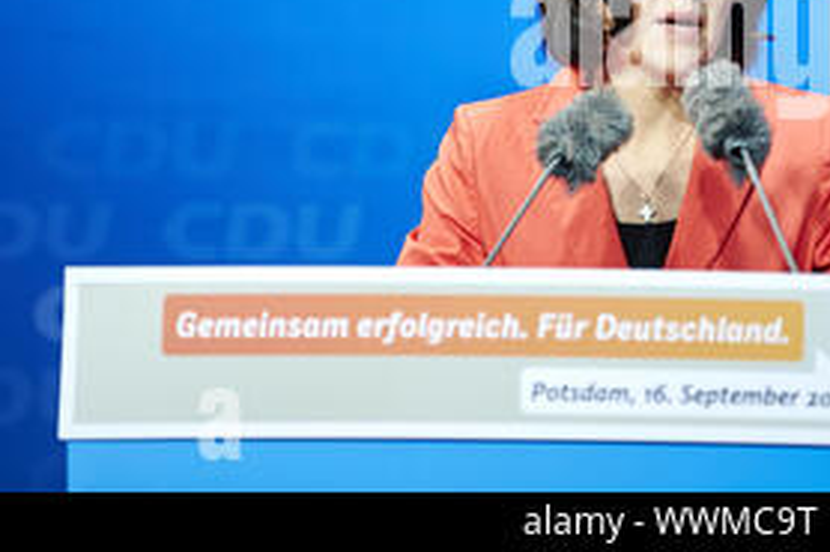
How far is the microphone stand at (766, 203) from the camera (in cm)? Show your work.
Edge pixels: (740, 146), (794, 274)
Real size parallel to the image plane ≈ 11.7 cm
Apparent size = √((794 − 740)² + (274 − 146)²) = 139 px
Focal length ≈ 5340 px
Distance from the camera = focal length × real size ÷ apparent size = 5340 × 11.7 ÷ 139 = 449.5 cm
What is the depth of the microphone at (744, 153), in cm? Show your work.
Edge pixels: (698, 68), (799, 271)
Real size parallel to the image plane ≈ 19.2 cm
Apparent size = √((799 − 698)² + (271 − 68)²) = 227 px
Distance from the camera = focal length × real size ÷ apparent size = 5340 × 19.2 ÷ 227 = 451.7 cm
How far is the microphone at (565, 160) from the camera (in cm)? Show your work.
Edge pixels: (485, 256), (629, 135)
Real size parallel to the image plane ≈ 16.0 cm
Apparent size = √((629 − 485)² + (256 − 135)²) = 188 px
Distance from the camera = focal length × real size ÷ apparent size = 5340 × 16.0 ÷ 188 = 454.5 cm
